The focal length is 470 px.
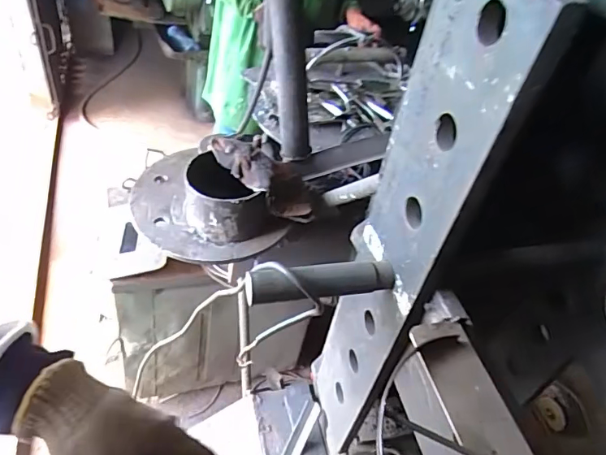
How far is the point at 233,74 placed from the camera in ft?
3.944

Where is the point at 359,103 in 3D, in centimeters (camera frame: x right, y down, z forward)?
(11.4, -25.5, 94.9)

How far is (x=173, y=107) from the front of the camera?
222.7 cm

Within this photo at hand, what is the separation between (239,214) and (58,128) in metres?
1.944

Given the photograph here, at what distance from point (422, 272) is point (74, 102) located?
2420 millimetres

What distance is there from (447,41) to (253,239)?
0.341 metres

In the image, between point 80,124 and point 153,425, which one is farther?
point 80,124

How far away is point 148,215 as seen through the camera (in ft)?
2.077

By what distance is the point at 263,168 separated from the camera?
59.9cm

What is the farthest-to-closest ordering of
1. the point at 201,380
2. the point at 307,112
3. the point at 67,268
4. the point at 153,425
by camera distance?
the point at 67,268 > the point at 201,380 > the point at 307,112 > the point at 153,425

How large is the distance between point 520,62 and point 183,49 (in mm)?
2039

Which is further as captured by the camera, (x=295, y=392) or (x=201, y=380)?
(x=201, y=380)

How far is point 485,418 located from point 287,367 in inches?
41.81

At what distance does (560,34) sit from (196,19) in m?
1.935

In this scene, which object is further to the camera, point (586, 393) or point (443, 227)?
point (586, 393)

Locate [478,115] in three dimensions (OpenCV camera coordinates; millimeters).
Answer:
(132, -85, 359)

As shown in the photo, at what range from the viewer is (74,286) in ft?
6.042

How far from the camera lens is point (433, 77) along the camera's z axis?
1.362 ft

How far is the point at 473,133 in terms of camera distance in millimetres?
366

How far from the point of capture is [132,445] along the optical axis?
1.070 feet

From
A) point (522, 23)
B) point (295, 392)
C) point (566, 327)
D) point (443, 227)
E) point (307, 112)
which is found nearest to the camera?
point (522, 23)

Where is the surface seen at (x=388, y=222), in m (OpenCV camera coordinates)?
(0.092, -0.007, 0.516)

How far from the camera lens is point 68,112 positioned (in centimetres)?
217.8
